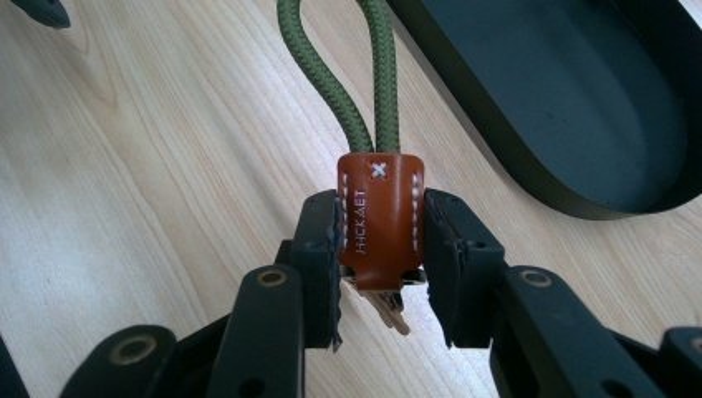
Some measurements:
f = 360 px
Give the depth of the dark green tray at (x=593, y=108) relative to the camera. roughly 244 millimeters
